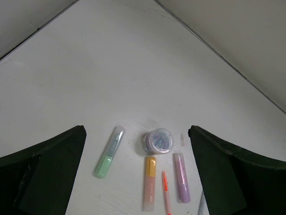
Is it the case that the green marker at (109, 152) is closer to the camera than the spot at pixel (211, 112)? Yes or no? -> yes
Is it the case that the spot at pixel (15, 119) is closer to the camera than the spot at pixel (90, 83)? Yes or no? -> yes
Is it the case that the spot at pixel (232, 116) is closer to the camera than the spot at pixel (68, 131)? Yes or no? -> no
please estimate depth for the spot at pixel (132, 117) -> about 44 centimetres
